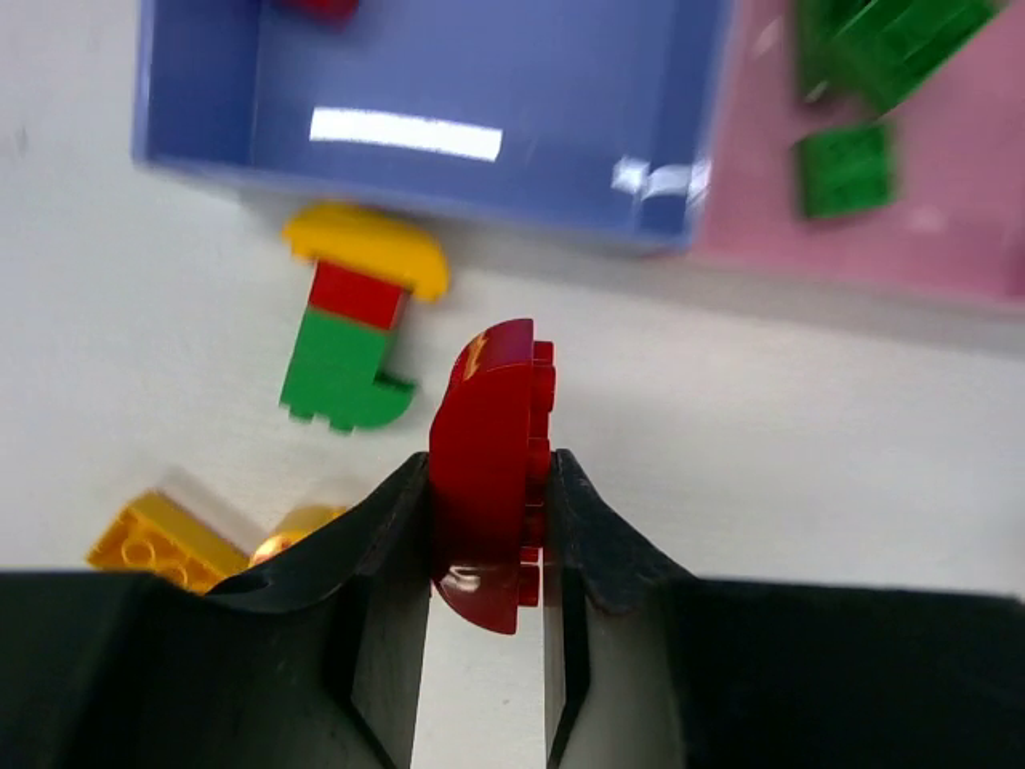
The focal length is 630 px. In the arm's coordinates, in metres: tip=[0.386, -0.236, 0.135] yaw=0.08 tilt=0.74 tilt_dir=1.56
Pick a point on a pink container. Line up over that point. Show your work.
Pink container: pixel (948, 241)
Where the gripper would land: (483, 465)
Error right in the image: about 0.193 m
Error up in the image: about 0.065 m
Image right, in the arm's axes = (cos(yaw), sin(yaw)) = (cos(0.08), sin(0.08)) = (0.997, 0.080)
Image up, in the arm's axes = (-sin(yaw), cos(yaw)) = (-0.080, 0.997)
Move = error right * image right + error up * image up = 0.193 * (0.997, 0.080) + 0.065 * (-0.080, 0.997) = (0.187, 0.080) m
Target = tip + move = (0.386, -0.236) + (0.187, 0.080) = (0.573, -0.156) m
Length of the move = sqrt(0.187^2 + 0.080^2) = 0.203 m
Lined up before the move (within 0.02 m)? 0.203 >= 0.02, so no
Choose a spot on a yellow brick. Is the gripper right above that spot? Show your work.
Yellow brick: pixel (154, 537)
Where the gripper would land: (483, 465)
Error right in the image: about -0.126 m
Error up in the image: about -0.053 m
Image right, in the arm's axes = (cos(yaw), sin(yaw)) = (cos(0.08), sin(0.08)) = (0.997, 0.080)
Image up, in the arm's axes = (-sin(yaw), cos(yaw)) = (-0.080, 0.997)
Move = error right * image right + error up * image up = -0.126 * (0.997, 0.080) + (-0.053) * (-0.080, 0.997) = (-0.121, -0.063) m
Target = tip + move = (0.386, -0.236) + (-0.121, -0.063) = (0.265, -0.299) m
Length of the move = sqrt((-0.121)^2 + (-0.063)^2) = 0.136 m
Lined up (within 0.02 m)? 0.136 >= 0.02, so no
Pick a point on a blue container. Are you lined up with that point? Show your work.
Blue container: pixel (550, 112)
Where the gripper would land: (483, 465)
Error right in the image: about 0.030 m
Error up in the image: about 0.110 m
Image right, in the arm's axes = (cos(yaw), sin(yaw)) = (cos(0.08), sin(0.08)) = (0.997, 0.080)
Image up, in the arm's axes = (-sin(yaw), cos(yaw)) = (-0.080, 0.997)
Move = error right * image right + error up * image up = 0.030 * (0.997, 0.080) + 0.110 * (-0.080, 0.997) = (0.021, 0.112) m
Target = tip + move = (0.386, -0.236) + (0.021, 0.112) = (0.407, -0.124) m
Length of the move = sqrt(0.021^2 + 0.112^2) = 0.114 m
Lined up (within 0.02 m)? 0.114 >= 0.02, so no
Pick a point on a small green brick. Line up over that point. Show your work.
Small green brick: pixel (844, 164)
Where the gripper would land: (483, 465)
Error right in the image: about 0.139 m
Error up in the image: about 0.090 m
Image right, in the arm's axes = (cos(yaw), sin(yaw)) = (cos(0.08), sin(0.08)) = (0.997, 0.080)
Image up, in the arm's axes = (-sin(yaw), cos(yaw)) = (-0.080, 0.997)
Move = error right * image right + error up * image up = 0.139 * (0.997, 0.080) + 0.090 * (-0.080, 0.997) = (0.131, 0.101) m
Target = tip + move = (0.386, -0.236) + (0.131, 0.101) = (0.517, -0.135) m
Length of the move = sqrt(0.131^2 + 0.101^2) = 0.165 m
Lined up before the move (within 0.02 m)? 0.165 >= 0.02, so no
